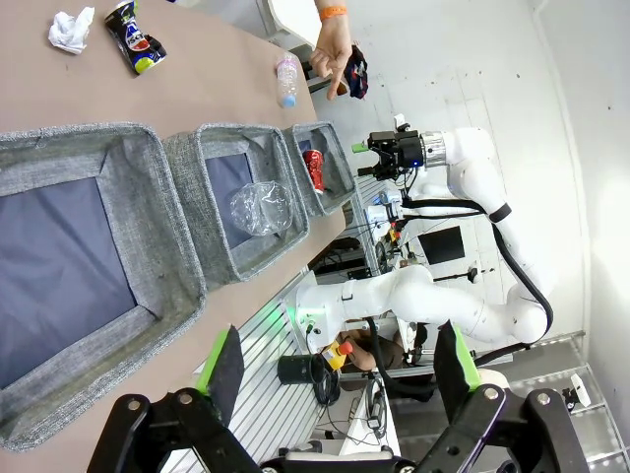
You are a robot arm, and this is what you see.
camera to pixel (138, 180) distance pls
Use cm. 37.3
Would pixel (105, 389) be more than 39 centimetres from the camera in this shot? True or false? False
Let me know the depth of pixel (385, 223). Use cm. 213.7
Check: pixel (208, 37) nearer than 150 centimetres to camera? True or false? True
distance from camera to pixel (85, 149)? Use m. 0.322
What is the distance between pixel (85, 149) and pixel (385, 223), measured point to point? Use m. 1.932
